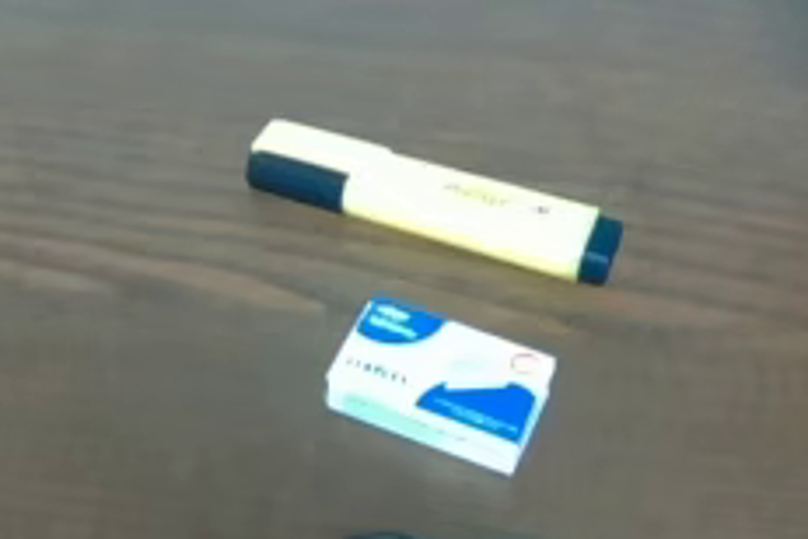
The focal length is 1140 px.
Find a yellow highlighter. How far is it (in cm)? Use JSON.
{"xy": [536, 232], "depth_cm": 33.6}
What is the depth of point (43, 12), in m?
0.438
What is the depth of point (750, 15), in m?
0.459
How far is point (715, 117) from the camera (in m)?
0.406
